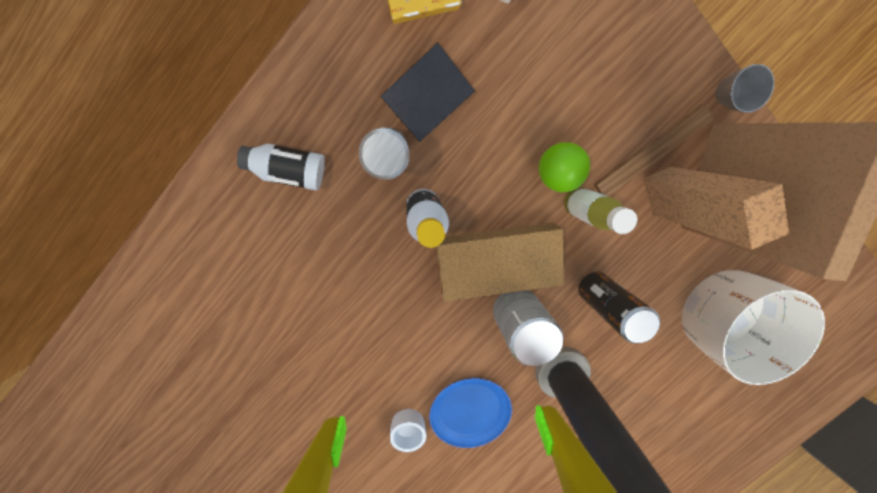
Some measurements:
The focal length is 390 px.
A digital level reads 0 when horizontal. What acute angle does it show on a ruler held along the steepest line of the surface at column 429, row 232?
0°
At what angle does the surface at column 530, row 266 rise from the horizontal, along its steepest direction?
0°
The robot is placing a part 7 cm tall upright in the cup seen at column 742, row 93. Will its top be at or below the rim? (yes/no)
No
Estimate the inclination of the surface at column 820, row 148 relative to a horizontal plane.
90°
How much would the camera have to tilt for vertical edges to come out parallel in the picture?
72°
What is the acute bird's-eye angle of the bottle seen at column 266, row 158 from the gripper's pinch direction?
14°
